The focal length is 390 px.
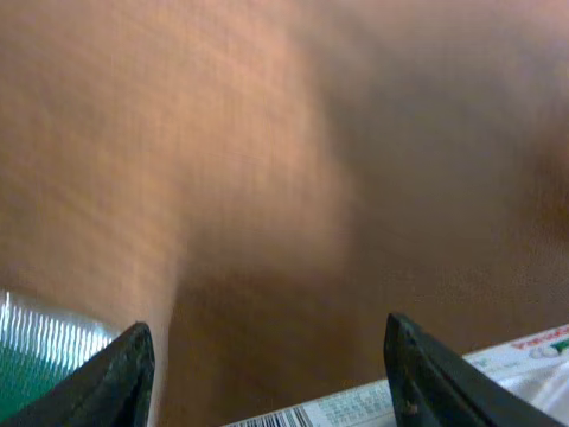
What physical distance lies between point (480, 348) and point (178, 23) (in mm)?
148

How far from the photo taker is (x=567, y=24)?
0.512 feet

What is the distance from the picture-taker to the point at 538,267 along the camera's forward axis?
0.424ft

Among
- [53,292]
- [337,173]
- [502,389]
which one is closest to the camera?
[502,389]

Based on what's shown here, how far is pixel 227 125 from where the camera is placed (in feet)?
0.420

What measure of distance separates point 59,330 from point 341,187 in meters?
0.095

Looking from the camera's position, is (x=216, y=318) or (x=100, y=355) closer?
(x=100, y=355)

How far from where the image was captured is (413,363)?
7.7 centimetres

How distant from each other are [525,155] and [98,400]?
0.484 feet

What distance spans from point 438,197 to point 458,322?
4.0cm

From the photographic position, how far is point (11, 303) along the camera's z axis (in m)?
0.106

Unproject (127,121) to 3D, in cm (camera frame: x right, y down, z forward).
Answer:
(-5.2, -3.0, 12.4)

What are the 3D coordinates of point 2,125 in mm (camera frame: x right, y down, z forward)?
(-92, -29, 118)

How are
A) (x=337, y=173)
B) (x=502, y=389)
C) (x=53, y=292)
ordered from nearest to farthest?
(x=502, y=389) < (x=53, y=292) < (x=337, y=173)

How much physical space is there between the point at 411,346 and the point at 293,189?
63 mm

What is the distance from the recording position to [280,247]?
4.73 inches

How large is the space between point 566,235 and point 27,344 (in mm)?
171

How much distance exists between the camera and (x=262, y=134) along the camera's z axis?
12.9 centimetres

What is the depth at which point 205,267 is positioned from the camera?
116 millimetres

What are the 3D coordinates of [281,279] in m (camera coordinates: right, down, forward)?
(-0.001, 0.020, 0.118)

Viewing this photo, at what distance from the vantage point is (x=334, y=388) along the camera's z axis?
0.367 feet
